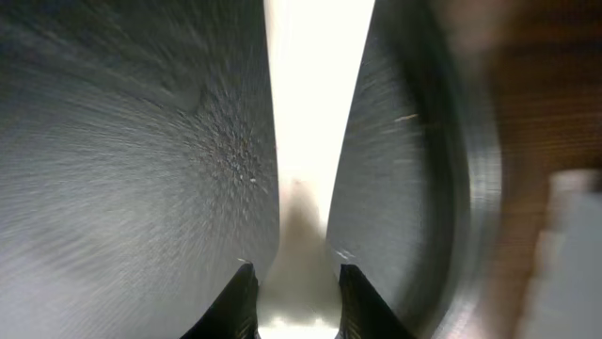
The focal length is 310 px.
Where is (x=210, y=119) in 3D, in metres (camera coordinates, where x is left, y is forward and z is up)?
(0.029, 0.099, 0.016)

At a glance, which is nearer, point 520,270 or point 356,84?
point 356,84

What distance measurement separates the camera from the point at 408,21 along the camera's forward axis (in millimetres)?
86

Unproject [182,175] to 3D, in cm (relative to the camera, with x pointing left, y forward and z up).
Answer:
(4.2, 11.1, -0.2)

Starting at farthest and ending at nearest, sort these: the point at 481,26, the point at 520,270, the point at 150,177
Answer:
the point at 520,270 → the point at 150,177 → the point at 481,26

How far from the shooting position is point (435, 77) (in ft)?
0.305

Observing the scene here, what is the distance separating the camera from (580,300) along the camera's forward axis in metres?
0.139

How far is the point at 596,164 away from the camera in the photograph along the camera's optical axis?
10.7cm

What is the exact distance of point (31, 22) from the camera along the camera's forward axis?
86mm

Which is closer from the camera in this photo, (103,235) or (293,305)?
(293,305)

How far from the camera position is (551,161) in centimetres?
10.7

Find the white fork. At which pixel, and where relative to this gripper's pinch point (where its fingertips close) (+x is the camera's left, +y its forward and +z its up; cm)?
(315, 113), offset (-0.6, 0.1, 5.2)

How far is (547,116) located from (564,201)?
1.55 inches

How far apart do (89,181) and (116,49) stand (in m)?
0.052

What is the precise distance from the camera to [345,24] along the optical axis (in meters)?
0.085

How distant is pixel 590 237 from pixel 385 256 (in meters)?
0.081

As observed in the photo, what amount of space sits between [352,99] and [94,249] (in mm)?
123

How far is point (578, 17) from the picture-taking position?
8.5 centimetres
